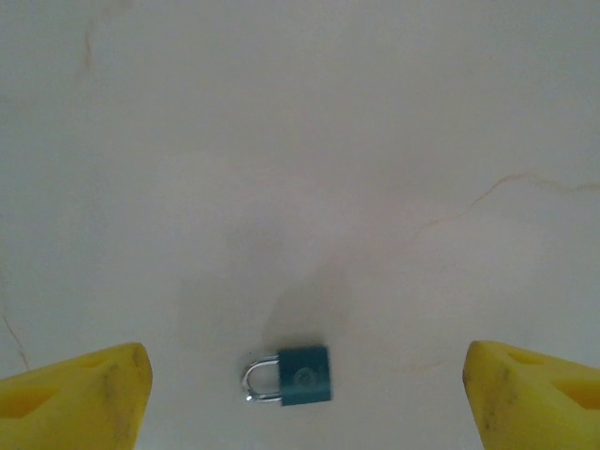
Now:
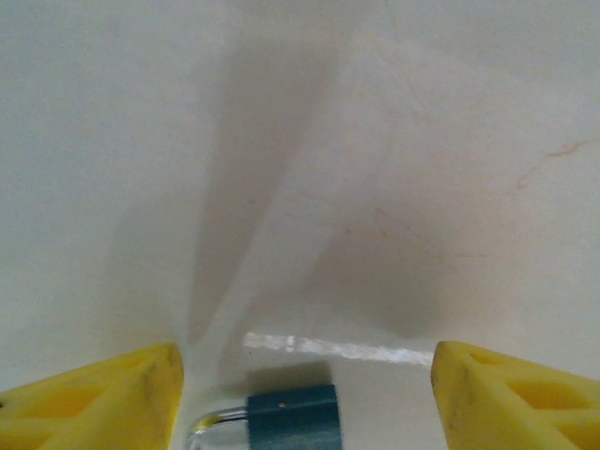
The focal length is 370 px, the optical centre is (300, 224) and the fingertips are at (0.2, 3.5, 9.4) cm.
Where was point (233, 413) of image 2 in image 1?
[271, 357]
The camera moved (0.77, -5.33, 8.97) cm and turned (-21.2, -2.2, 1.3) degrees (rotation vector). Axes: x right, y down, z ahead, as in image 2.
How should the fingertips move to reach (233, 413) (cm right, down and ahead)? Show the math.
Match in image 1: (271, 357)
Lens distortion: small
With the camera's turn undone = (271, 357) rotated by (21.2, 2.2, -1.3) degrees = (288, 215)
Shift in y = 215 − 413 = -198 px
Pixels from centre = 215 − 224 = -9 px
Depth = (focal length × move down − pixels from centre × move ahead) ÷ shift = (370 × (-5.33) − (-9) × 8.97) ÷ (-198) = (-1972.1 − (-80.73)) ÷ (-198) = -1891.37 ÷ (-198) = 9.6 cm
Right of the camera = (x − centre x) × depth ÷ focal length = (233 − 300) × 9.6 ÷ 370 = -1.7 cm
Down from the camera = (y − centre y) × depth ÷ focal length = (413 − 224) × 9.6 ÷ 370 = 4.9 cm
Offset = (right, down, depth) − fingertips = (-1.7, 4.9, 9.6) − (0.2, 3.5, 9.4) = (-1.9, 1.4, 0.2) cm
Between the fingers? maybe
